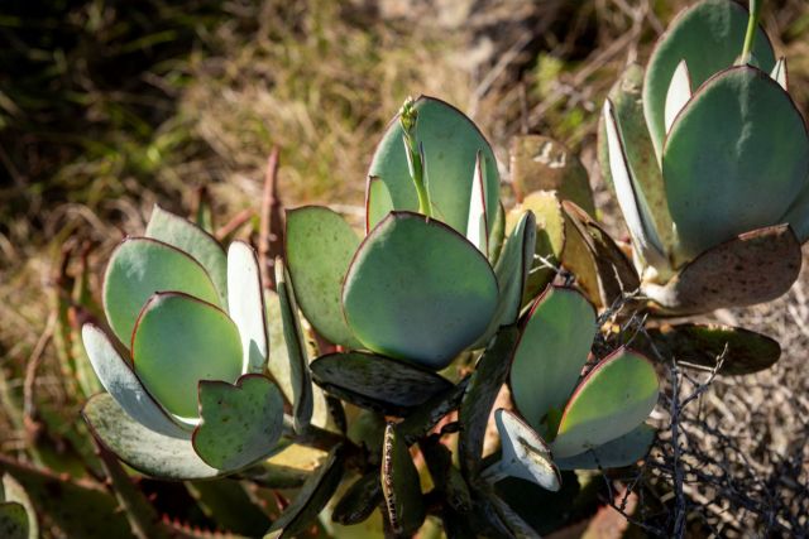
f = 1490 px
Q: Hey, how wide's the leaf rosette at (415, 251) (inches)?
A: 4.4 in
